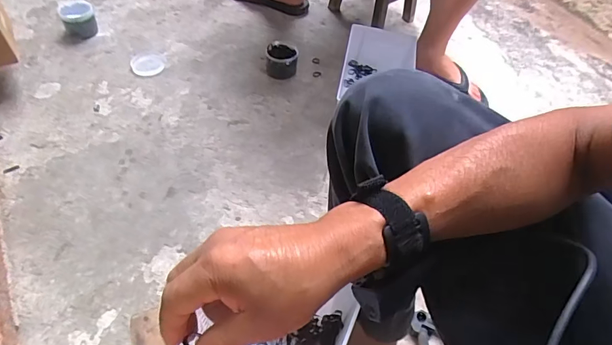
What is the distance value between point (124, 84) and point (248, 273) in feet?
3.014

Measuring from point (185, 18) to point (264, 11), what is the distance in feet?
0.766

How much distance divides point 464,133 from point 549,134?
2.84 inches

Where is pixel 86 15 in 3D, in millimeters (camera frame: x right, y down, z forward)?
(-579, -413, 1072)

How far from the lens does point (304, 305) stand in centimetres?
26.5

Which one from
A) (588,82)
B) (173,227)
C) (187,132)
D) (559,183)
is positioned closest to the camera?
(559,183)

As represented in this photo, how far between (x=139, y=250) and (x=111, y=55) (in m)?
0.603

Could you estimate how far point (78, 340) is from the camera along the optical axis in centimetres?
65.6

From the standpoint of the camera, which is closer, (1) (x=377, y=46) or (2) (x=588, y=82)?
(1) (x=377, y=46)

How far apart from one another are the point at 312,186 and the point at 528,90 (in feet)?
2.469

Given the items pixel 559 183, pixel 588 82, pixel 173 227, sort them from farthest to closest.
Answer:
pixel 588 82 > pixel 173 227 > pixel 559 183

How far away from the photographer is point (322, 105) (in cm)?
101.6

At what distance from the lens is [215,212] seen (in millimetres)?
819

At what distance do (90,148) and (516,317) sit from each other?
34.24 inches

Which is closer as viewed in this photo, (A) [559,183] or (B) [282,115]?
(A) [559,183]

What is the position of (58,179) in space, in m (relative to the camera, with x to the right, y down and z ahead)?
(-0.510, 0.014, 0.840)

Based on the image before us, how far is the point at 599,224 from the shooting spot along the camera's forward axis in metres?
0.369

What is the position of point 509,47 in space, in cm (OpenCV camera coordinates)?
(66.9, -41.1, 134.4)

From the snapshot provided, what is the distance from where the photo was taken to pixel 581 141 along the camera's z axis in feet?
0.984

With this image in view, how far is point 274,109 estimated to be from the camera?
1.003 m

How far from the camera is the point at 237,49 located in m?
1.145

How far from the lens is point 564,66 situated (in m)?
1.316
